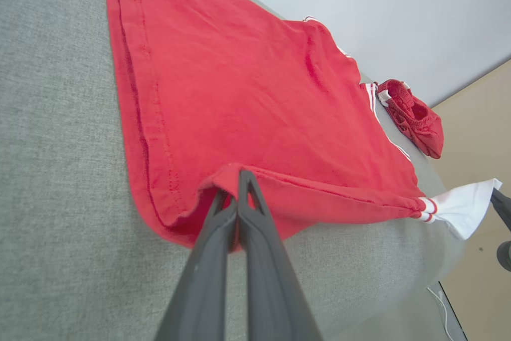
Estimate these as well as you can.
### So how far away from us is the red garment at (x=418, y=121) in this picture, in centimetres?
about 44.4 cm

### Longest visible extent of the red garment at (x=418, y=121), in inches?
about 7.2 in

